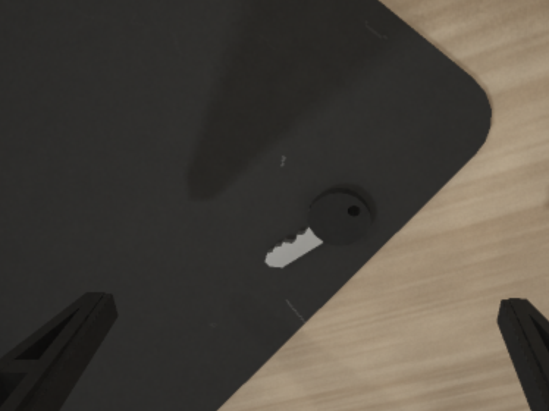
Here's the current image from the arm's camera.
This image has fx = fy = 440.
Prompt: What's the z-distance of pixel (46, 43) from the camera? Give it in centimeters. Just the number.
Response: 12.8

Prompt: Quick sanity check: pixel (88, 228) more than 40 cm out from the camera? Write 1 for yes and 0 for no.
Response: 0

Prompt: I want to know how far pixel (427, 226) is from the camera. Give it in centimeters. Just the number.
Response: 14.1

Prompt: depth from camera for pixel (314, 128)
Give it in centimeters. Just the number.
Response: 12.8

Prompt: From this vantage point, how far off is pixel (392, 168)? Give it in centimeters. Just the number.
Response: 13.0

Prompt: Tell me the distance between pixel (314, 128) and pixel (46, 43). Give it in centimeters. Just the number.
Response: 7.6

